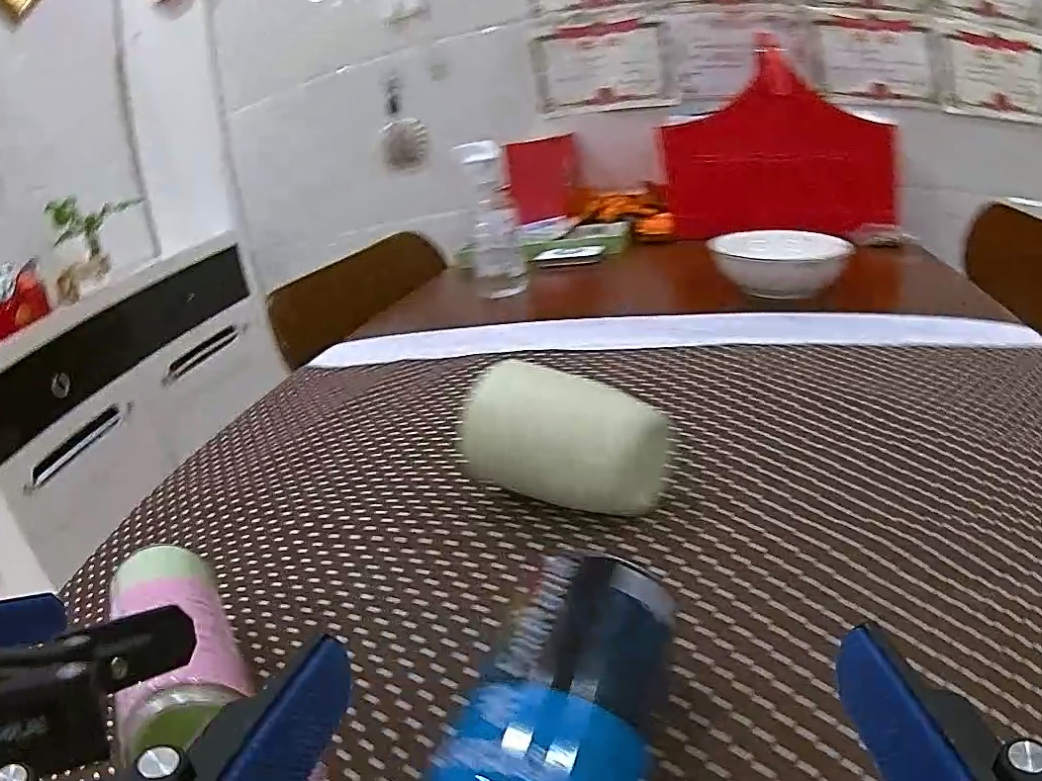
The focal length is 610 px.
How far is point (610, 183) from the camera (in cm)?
116.3
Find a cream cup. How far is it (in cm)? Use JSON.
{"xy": [565, 445], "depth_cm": 32.6}
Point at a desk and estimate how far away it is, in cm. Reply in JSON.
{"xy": [936, 484], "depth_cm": 33.6}
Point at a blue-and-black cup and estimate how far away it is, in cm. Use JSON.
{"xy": [555, 722], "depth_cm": 16.7}
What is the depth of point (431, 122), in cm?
114.5
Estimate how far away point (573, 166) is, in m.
1.149
